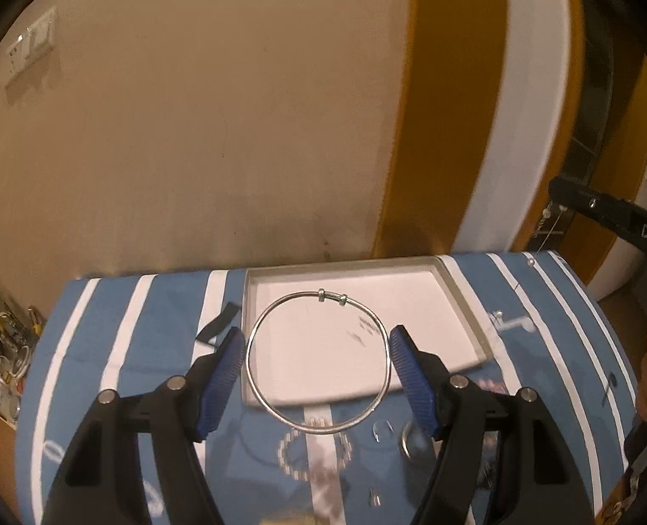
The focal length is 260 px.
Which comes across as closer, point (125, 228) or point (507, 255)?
point (125, 228)

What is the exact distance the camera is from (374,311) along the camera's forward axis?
353mm

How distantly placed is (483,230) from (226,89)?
0.512 metres

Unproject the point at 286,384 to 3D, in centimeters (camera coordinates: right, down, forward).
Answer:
(-4.0, 13.6, 26.5)

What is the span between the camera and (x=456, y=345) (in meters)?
0.311

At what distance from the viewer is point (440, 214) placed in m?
0.402

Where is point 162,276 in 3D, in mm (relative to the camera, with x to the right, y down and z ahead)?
(-268, 23, 375)

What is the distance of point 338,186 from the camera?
0.368 m

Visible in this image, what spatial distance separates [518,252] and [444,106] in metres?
0.433

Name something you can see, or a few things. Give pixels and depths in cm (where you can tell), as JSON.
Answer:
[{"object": "white-lined grey tray", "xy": [467, 312], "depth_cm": 32.5}, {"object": "thin silver bangle", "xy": [255, 386]}, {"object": "pearl bracelet", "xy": [291, 460]}, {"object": "silver ring", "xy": [410, 438]}, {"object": "blue-and-white striped cloth", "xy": [120, 371], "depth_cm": 23.8}, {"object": "black cord", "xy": [217, 324]}]

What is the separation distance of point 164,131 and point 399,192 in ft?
1.138

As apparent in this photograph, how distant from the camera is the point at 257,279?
14.40 inches

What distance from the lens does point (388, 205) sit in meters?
0.381

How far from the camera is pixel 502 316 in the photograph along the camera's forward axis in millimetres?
355

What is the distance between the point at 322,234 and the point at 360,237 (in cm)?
6.6

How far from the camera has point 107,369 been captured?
0.766 feet

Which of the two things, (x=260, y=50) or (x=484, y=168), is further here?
(x=484, y=168)

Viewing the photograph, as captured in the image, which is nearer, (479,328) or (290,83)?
(290,83)
